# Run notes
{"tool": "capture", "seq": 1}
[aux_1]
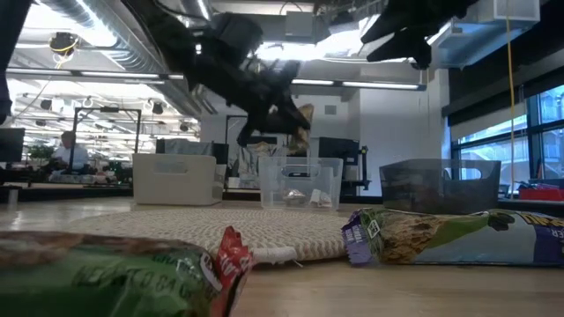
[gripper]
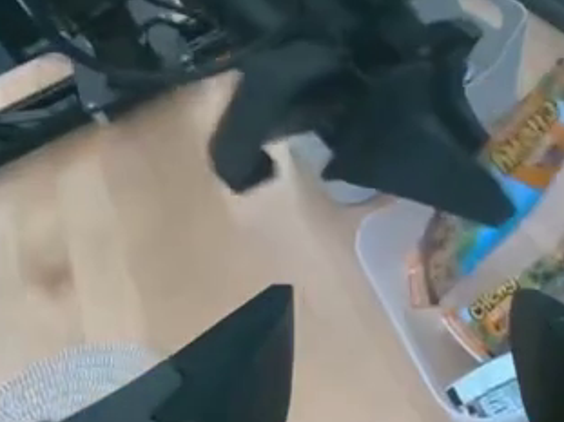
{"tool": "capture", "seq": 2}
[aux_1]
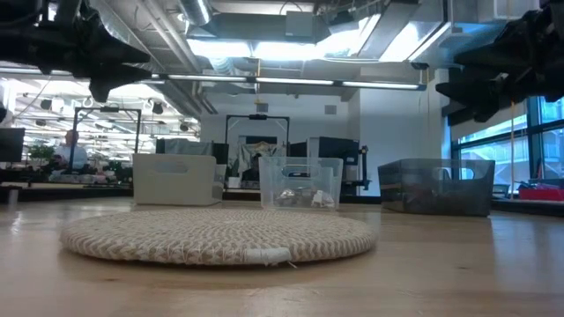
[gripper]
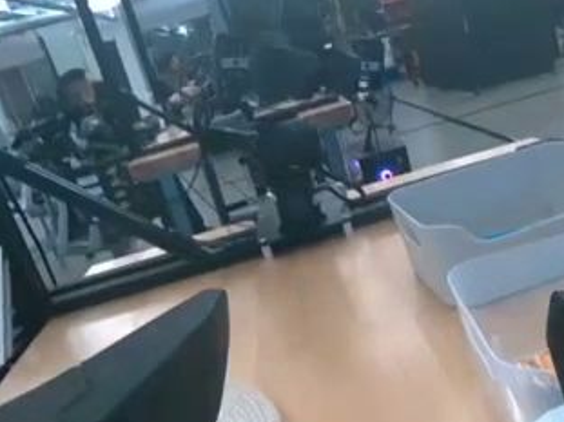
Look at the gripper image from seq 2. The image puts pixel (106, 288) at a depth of 77.9 cm.
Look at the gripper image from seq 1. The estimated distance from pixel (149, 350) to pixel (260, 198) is 14.9 cm.
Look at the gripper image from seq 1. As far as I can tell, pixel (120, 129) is 62.4 cm from the camera.
